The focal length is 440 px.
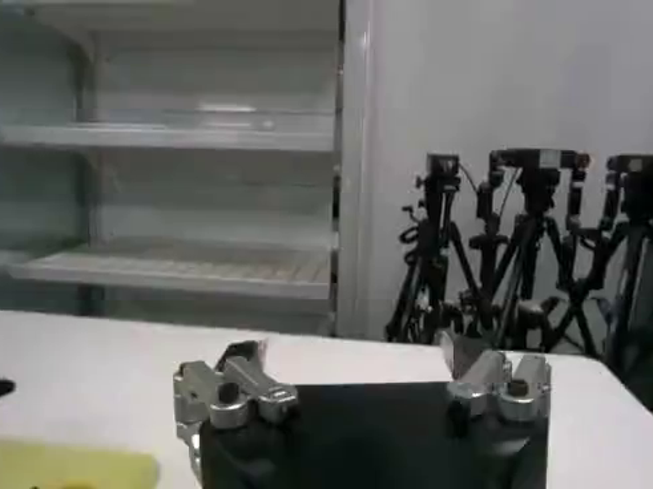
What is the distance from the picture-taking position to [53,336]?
628mm

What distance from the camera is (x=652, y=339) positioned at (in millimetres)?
1004

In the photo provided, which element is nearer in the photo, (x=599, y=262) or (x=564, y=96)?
(x=599, y=262)

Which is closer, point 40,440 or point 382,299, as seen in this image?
point 40,440

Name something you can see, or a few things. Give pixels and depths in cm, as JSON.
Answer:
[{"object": "shirt", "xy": [32, 468], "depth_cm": 36.1}]

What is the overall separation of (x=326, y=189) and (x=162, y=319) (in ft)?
2.401

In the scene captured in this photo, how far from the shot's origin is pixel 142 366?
1.791 ft

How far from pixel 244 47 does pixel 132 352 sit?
3.752ft

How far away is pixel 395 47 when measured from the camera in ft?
4.813

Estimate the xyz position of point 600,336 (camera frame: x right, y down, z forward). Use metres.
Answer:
(0.905, 0.305, 1.395)

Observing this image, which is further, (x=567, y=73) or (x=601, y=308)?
(x=567, y=73)

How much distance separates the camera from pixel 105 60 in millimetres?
1490

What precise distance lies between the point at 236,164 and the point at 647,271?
1230 mm

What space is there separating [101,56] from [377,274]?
3.860 ft

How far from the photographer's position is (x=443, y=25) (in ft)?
4.729

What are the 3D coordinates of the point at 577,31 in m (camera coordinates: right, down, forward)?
(0.822, -0.697, 1.400)

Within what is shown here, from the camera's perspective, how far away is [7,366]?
0.544 metres

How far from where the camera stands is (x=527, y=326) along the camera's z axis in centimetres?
118.0
